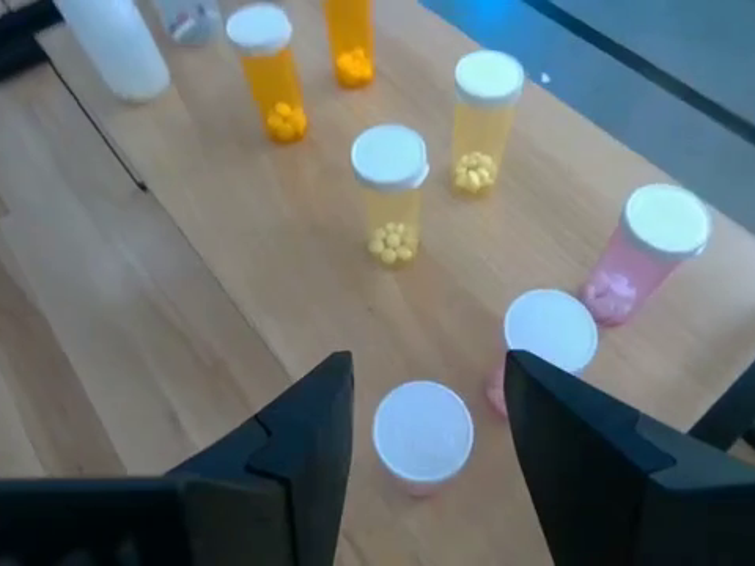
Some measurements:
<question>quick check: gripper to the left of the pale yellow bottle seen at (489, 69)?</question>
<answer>Yes.</answer>
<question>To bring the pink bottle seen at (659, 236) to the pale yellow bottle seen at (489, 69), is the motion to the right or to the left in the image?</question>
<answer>Left.</answer>
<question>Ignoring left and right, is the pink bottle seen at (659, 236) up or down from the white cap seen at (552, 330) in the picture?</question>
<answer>Up.</answer>
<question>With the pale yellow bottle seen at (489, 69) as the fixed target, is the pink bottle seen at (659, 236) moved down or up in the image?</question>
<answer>Up.</answer>
